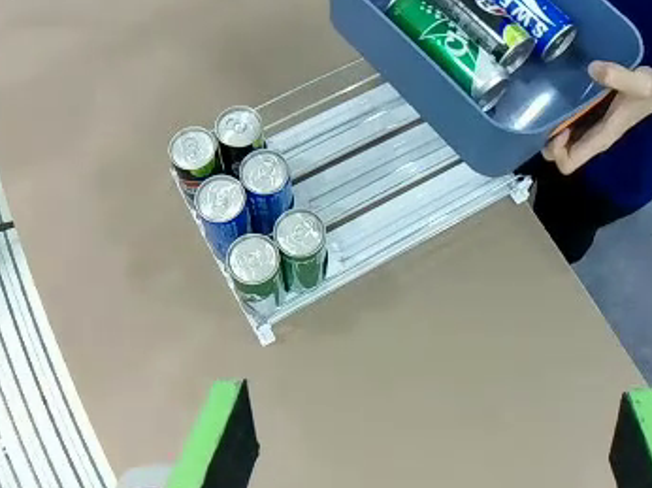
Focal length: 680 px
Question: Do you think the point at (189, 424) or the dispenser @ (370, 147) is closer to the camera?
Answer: In this photo, of the point at (189, 424) and the dispenser @ (370, 147), the one closer to the camera is the point at (189, 424).

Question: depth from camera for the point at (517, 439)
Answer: Along the camera's viewing axis, the point at (517, 439) is 72.6 centimetres out.

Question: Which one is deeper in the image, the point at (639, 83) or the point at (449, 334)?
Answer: When the point at (449, 334) and the point at (639, 83) are compared by camera distance, the farther is the point at (449, 334).

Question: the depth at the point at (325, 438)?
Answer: The range from the camera to the point at (325, 438) is 73.4 centimetres.

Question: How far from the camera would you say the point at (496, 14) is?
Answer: Along the camera's viewing axis, the point at (496, 14) is 61.2 centimetres out.

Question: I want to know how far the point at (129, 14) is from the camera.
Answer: Seen from the camera, the point at (129, 14) lies at a depth of 93.5 centimetres.

